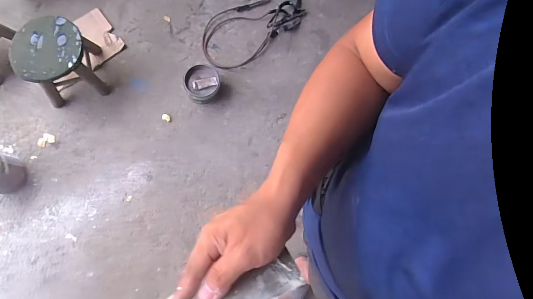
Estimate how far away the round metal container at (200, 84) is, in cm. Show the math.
Edge pixels: (202, 64), (202, 104)
Real size: about 17.0 cm
Size in pixels = 104 - 64 = 40 px
Focal length: about 330 px
Depth = focal length * real size / size in pixels = 330 * 17.0 / 40 = 140.2 cm
